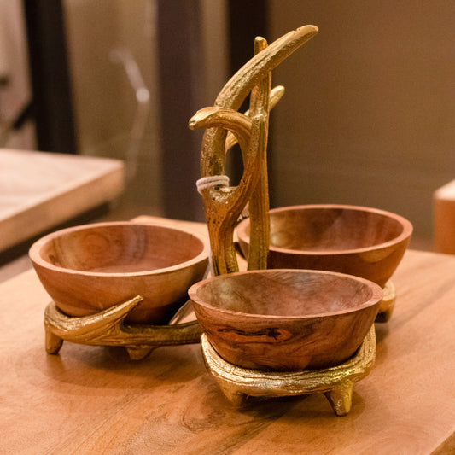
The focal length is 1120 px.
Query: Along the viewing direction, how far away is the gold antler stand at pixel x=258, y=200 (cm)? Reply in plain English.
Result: The depth of the gold antler stand at pixel x=258, y=200 is 90.7 cm.
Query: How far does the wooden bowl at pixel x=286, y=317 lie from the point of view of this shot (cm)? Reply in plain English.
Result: The camera is separated from the wooden bowl at pixel x=286, y=317 by 77.3 cm.
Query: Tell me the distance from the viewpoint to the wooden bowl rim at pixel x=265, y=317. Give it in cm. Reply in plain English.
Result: The camera sees the wooden bowl rim at pixel x=265, y=317 at a depth of 77.4 cm.
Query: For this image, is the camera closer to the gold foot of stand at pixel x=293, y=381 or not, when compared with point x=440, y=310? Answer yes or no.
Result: yes
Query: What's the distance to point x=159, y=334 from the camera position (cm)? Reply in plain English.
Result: Point x=159, y=334 sits 91.3 cm from the camera.
